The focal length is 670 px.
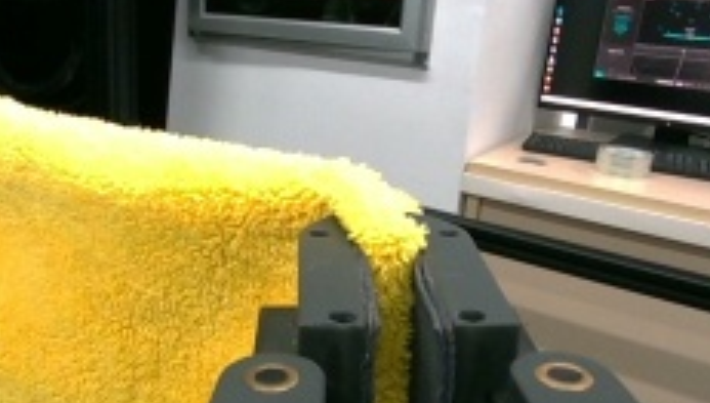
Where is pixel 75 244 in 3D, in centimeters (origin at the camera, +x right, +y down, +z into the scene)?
(-6.4, 1.0, 14.9)

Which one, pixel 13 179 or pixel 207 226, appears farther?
pixel 13 179

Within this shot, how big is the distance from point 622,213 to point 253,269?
117.1 centimetres

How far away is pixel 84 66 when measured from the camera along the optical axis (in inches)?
55.88

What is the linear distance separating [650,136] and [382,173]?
2.283 feet

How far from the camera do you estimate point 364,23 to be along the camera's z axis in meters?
1.40

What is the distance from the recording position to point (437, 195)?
138.8 centimetres

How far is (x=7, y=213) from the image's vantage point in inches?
6.23

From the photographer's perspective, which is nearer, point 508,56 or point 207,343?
point 207,343

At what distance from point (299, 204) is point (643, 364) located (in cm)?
132.3

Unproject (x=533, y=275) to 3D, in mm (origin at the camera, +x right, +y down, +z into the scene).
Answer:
(359, 150, 1363)

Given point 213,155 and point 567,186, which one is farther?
point 567,186

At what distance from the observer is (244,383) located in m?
0.07

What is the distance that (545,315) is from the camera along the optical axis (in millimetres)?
1365

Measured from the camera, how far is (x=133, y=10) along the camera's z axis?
4.532ft

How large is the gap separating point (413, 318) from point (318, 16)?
1416 mm

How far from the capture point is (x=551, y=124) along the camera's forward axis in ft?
5.65

